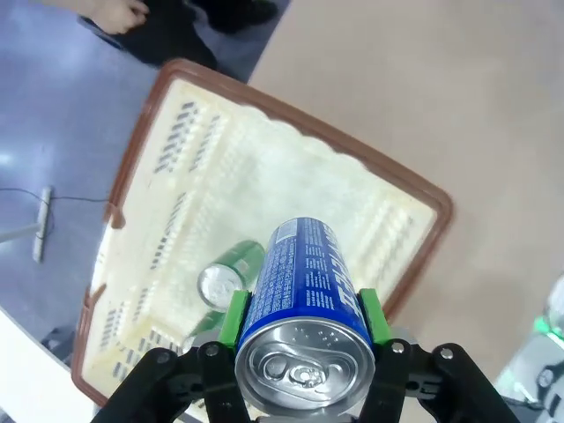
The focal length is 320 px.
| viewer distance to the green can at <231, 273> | 32 cm |
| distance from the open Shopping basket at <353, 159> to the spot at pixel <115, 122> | 149 cm |
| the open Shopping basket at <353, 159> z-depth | 22 cm |
